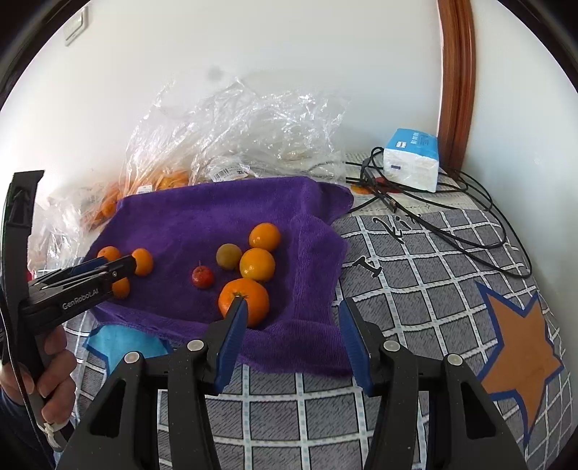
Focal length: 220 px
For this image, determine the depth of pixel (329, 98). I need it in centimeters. 28.5 cm
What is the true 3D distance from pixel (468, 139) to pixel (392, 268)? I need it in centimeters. 39.8 cm
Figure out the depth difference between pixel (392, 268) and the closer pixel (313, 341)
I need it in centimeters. 7.2 cm
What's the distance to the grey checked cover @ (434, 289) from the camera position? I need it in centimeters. 18.2 cm
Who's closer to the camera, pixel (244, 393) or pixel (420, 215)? pixel (244, 393)
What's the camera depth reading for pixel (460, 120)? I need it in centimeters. 31.5 cm
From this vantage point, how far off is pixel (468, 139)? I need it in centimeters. 32.8 cm
